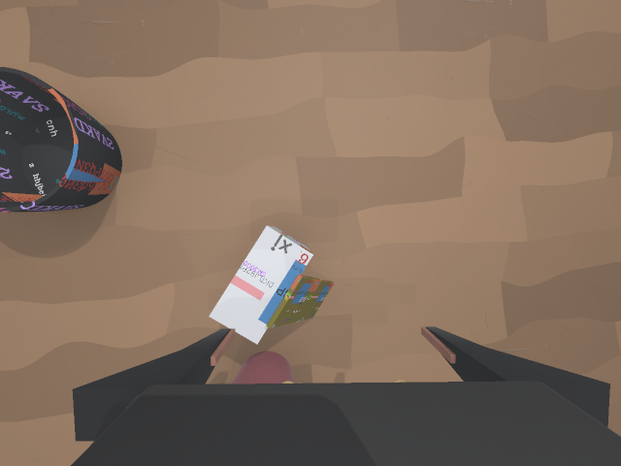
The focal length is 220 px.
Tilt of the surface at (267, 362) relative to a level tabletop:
82 deg
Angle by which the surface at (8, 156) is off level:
79 deg
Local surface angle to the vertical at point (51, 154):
90 deg
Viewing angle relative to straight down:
4 deg
